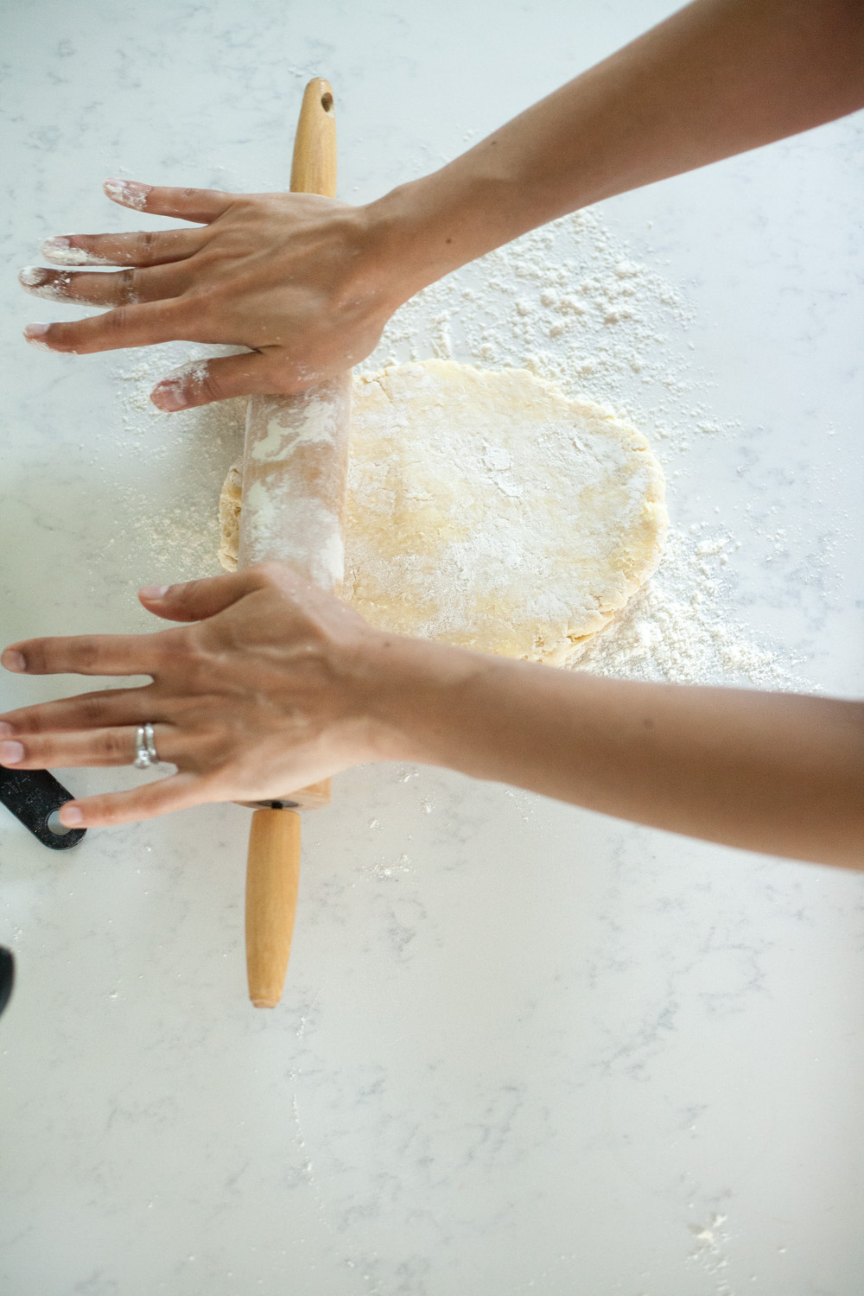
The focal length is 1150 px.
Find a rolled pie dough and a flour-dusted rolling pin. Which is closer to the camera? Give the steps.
Rolled pie dough: at (487, 512), depth: about 55.6 cm
Flour-dusted rolling pin: at (303, 543), depth: about 50.1 cm
Depths: 50.1 < 55.6
Closer to the camera: flour-dusted rolling pin
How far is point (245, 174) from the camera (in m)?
0.651
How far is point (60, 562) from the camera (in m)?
0.587
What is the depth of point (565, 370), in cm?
61.2
